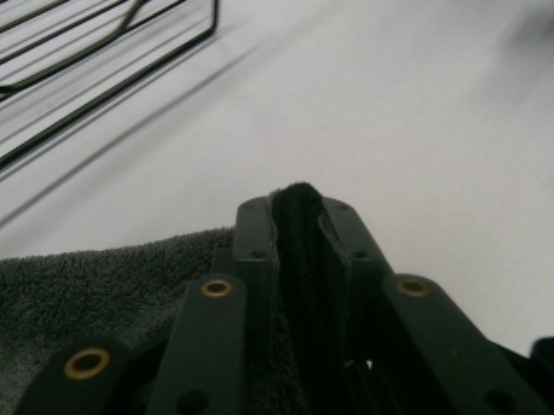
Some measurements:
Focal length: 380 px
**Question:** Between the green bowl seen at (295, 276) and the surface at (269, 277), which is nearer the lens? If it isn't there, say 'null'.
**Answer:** null

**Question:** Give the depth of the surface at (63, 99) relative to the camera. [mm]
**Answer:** roughly 189 millimeters

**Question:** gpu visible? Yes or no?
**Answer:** no

